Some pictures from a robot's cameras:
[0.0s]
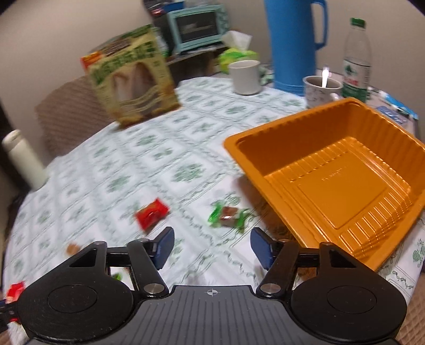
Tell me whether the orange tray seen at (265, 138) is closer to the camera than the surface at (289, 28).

yes

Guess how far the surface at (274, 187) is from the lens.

approximately 10.1 inches

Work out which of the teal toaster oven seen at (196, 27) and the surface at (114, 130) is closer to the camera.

the surface at (114, 130)

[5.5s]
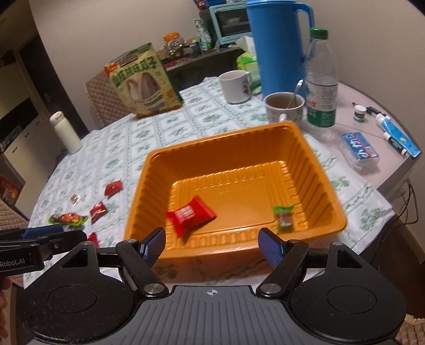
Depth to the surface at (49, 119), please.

approximately 91.0 inches

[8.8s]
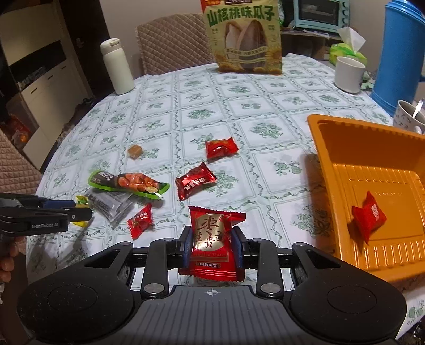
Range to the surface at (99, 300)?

approximately 1.8 inches

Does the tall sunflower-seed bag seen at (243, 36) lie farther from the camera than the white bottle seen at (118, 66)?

no

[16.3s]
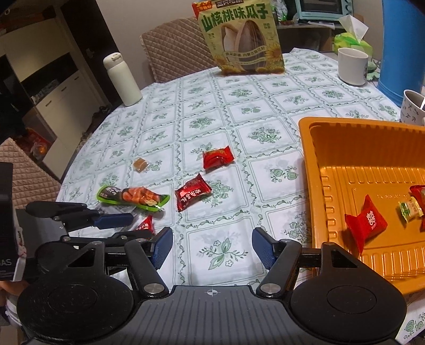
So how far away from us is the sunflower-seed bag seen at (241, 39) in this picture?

approximately 15.9 inches

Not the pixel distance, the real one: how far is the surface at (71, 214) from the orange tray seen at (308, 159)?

approximately 10.3 inches

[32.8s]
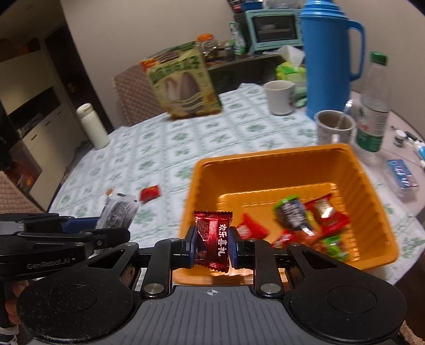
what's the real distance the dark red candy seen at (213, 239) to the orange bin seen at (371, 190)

approximately 9.2 inches

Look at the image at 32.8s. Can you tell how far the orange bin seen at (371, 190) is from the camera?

approximately 8.2 inches

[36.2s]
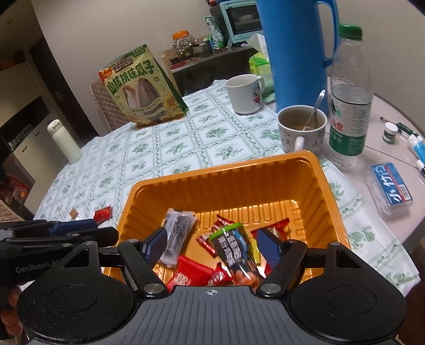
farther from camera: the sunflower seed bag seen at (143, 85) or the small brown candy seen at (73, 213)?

the sunflower seed bag

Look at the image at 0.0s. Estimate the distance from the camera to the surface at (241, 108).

approximately 17.4 inches

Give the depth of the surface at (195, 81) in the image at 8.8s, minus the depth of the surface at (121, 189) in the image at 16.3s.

6.4 inches

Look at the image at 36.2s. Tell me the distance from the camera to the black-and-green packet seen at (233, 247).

approximately 8.8 inches

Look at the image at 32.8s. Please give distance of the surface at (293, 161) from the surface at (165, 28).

approximately 54.1 inches

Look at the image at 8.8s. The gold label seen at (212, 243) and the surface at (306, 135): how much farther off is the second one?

approximately 7.0 inches

